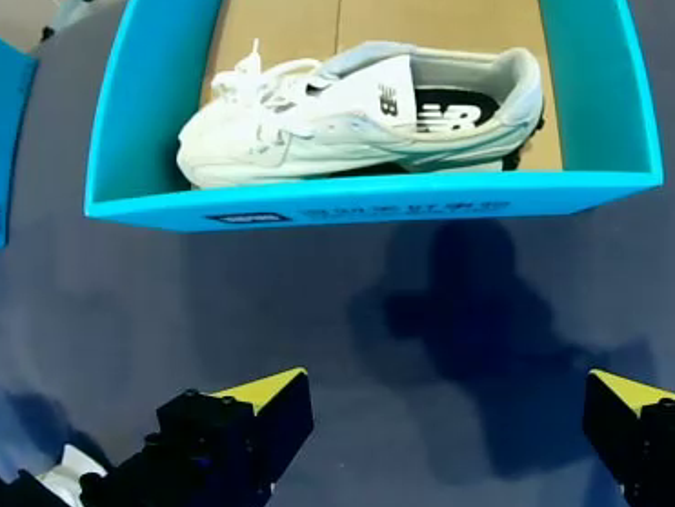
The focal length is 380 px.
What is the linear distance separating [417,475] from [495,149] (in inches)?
11.74

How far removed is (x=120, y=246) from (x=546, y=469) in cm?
50.0

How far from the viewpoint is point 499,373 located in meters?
0.305

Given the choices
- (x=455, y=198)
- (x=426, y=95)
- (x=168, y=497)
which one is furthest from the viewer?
(x=426, y=95)

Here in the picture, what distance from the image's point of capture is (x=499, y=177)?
6.93 inches

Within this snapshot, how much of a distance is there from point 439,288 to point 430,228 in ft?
0.171

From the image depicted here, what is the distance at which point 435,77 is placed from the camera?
258 millimetres

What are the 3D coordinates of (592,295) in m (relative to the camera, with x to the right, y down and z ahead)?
(0.227, 0.041, 0.289)

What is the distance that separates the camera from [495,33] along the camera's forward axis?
30.5 cm

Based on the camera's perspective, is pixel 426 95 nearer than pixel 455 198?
No

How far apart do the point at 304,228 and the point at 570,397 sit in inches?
11.46

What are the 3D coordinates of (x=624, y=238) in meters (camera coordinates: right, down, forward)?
(0.264, -0.012, 0.283)

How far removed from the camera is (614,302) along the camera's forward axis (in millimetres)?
285

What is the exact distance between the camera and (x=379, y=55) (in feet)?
0.737

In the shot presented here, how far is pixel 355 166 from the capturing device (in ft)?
0.824

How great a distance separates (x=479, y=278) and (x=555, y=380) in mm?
123

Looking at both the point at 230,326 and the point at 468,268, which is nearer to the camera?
the point at 468,268

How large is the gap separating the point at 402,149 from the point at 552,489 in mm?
356

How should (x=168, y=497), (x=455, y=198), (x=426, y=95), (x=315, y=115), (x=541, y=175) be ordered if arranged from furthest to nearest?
1. (x=426, y=95)
2. (x=315, y=115)
3. (x=455, y=198)
4. (x=541, y=175)
5. (x=168, y=497)

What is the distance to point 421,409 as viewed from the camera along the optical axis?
0.318 m

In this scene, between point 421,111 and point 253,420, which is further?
point 421,111

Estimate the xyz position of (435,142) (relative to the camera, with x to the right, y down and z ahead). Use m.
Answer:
(0.059, -0.070, 0.227)

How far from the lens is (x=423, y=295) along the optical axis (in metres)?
0.319
